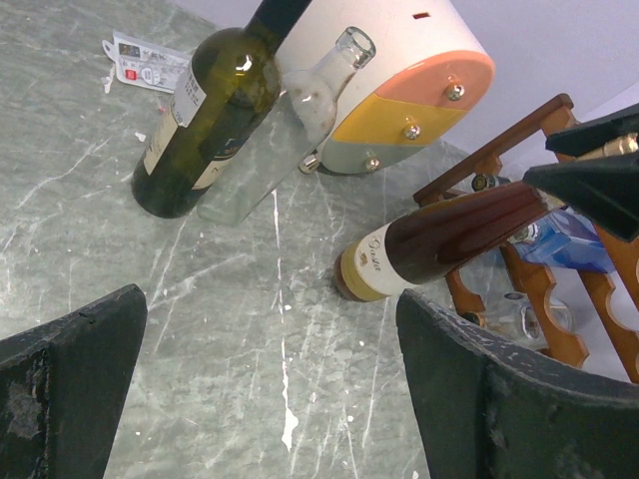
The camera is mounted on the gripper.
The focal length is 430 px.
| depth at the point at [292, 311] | 0.50 m |
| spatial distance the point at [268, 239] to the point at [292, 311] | 0.09 m |
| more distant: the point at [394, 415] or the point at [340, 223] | the point at [340, 223] |
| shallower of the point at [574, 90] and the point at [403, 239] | the point at [403, 239] |
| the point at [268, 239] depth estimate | 0.53 m |
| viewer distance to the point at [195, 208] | 0.48 m |
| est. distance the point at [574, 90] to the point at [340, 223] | 0.60 m |
